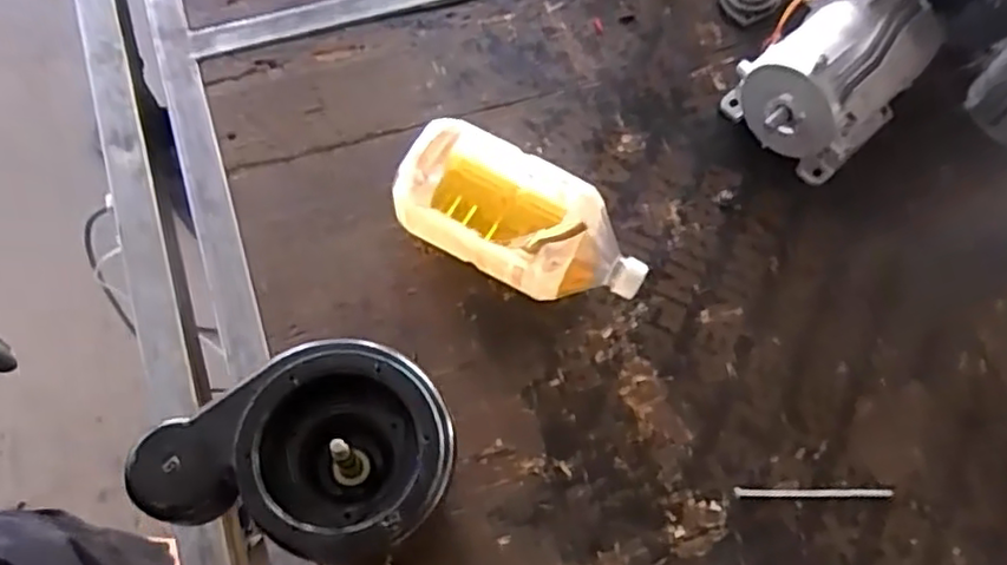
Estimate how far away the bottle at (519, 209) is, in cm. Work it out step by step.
Endpoints: (401, 160), (642, 286)
Actual span: about 22.3 cm
Span in pixels = sqrt((642 - 401)^2 + (286 - 160)^2) = 272 px
Focal length: about 740 px
Distance = focal length * actual span / span in pixels = 740 * 22.3 / 272 = 60.7 cm
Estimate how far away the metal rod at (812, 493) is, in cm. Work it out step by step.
Endpoints: (731, 494), (895, 494)
Actual span: about 12.8 cm
Span in pixels = 895 - 731 = 164 px
Distance = focal length * actual span / span in pixels = 740 * 12.8 / 164 = 57.8 cm
